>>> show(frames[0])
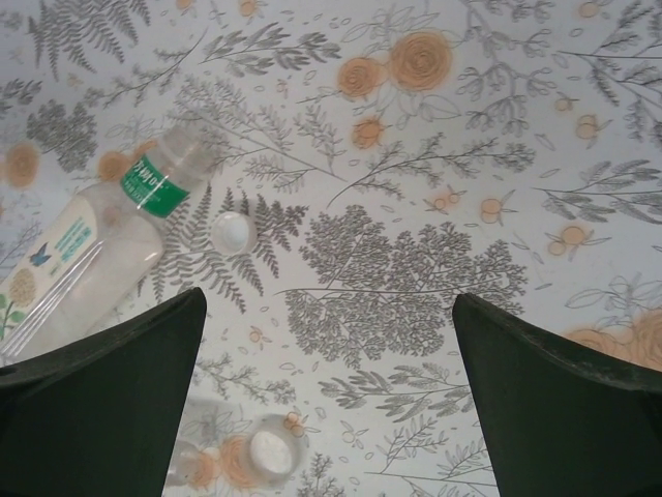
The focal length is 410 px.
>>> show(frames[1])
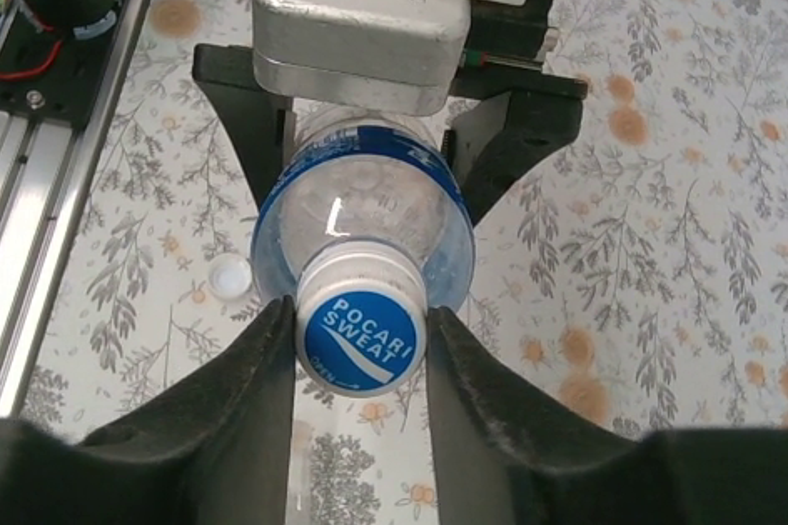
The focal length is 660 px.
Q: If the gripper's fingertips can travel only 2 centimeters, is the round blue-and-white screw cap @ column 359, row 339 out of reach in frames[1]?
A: no
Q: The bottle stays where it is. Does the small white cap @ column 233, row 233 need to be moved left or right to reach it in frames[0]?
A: left
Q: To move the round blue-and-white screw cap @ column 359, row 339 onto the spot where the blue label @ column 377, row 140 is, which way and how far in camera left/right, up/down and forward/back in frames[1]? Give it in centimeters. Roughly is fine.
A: right: 0 centimeters / up: 5 centimeters / forward: 4 centimeters
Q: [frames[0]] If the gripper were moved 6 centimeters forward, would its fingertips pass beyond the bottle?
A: no
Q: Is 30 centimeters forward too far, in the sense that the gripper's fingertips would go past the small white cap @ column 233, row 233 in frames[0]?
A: yes
